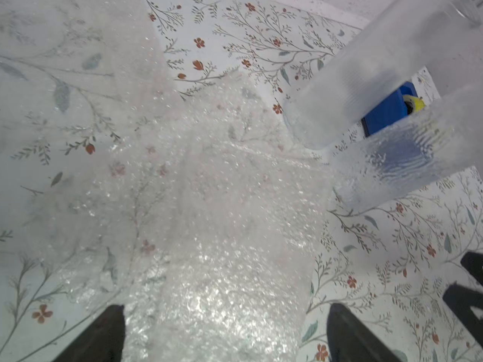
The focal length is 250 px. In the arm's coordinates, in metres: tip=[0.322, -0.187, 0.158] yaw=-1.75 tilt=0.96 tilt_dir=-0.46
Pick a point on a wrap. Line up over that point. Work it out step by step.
Wrap: at (221, 262)
Spot straight below the gripper: (171, 307)
Offset right in the image ~ 0.044 m
Offset up in the image ~ 0.037 m
Image right, in the arm's axes = (cos(yaw), sin(yaw)) = (cos(-1.75), sin(-1.75)) = (-0.178, -0.984)
Image up, in the arm's axes = (-sin(yaw), cos(yaw)) = (0.984, -0.178)
Move = offset right * image right + offset up * image up = 0.044 * (-0.178, -0.984) + 0.037 * (0.984, -0.178) = (0.029, -0.050) m
New position = tip + move = (0.322, -0.187) + (0.029, -0.050) = (0.351, -0.237) m
Length of the move = sqrt(0.029**2 + (-0.050)**2) = 0.058 m
Lined up before the move (within 0.02 m)? 0.058 >= 0.02, so no
